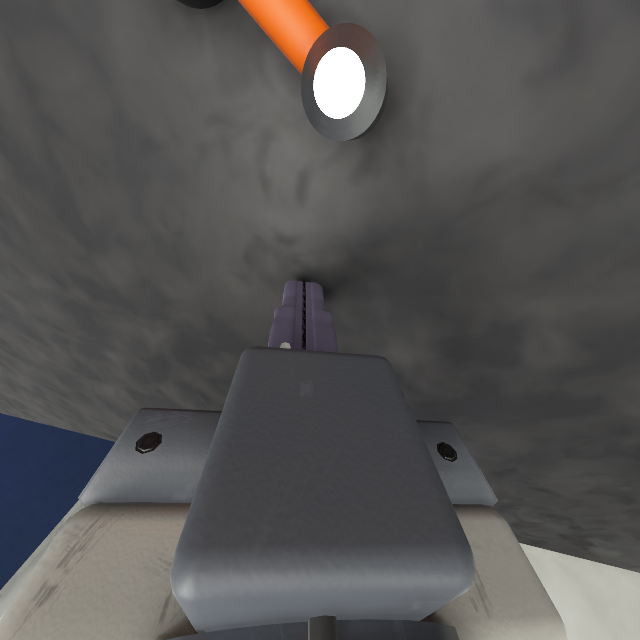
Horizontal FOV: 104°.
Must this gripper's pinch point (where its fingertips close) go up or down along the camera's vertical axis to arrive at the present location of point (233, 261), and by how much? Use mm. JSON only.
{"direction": "up", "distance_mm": 22}

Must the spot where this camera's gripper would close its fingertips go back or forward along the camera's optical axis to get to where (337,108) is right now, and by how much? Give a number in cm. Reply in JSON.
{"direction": "back", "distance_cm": 8.8}

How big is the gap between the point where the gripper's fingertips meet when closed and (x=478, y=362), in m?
0.13

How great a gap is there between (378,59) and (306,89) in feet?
0.08

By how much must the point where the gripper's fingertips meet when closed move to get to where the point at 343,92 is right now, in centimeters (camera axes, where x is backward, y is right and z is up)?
(9.0, 1.9, 5.2)

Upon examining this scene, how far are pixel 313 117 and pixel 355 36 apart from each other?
2.2cm

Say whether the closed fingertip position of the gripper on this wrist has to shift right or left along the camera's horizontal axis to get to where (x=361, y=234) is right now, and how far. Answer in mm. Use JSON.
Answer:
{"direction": "right", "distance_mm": 35}

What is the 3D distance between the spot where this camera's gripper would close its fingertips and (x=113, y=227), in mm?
146

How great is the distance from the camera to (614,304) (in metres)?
0.13

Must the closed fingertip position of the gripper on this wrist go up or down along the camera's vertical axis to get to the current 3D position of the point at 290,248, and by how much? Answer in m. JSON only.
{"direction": "up", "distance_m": 0.027}

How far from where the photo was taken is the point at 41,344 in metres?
0.31

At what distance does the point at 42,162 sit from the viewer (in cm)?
16.2

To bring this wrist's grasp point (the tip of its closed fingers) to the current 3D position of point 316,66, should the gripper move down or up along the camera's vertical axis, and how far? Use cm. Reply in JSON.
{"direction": "up", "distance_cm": 5.8}

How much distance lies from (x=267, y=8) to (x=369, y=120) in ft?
0.17

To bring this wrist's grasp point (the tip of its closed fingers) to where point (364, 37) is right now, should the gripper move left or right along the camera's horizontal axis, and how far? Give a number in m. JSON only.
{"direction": "right", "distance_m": 0.024}

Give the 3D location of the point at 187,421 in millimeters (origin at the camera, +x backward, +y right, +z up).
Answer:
(-57, -31, -23)

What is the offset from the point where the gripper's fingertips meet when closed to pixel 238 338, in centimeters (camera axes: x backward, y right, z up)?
(-5.0, -6.0, -3.4)

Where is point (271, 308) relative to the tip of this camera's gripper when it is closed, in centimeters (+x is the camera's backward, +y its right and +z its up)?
(-2.1, -2.5, -1.0)

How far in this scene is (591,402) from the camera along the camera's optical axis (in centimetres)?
17.0

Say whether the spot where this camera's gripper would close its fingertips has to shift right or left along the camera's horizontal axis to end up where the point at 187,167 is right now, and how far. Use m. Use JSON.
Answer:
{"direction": "left", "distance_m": 0.064}
